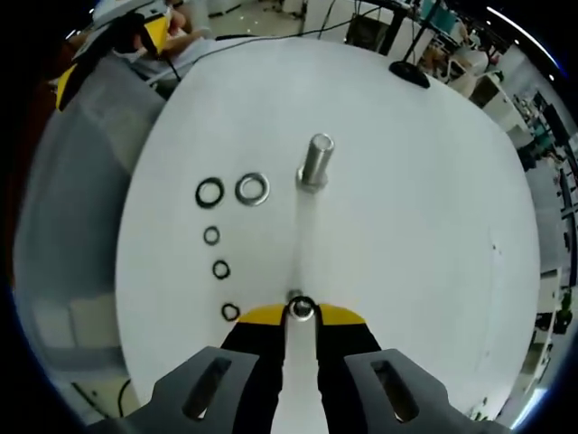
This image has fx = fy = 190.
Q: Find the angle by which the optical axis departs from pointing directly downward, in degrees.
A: 16 deg.
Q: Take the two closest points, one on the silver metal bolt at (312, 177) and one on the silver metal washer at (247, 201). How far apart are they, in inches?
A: 1.1 in.
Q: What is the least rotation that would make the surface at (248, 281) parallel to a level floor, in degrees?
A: 0 deg.
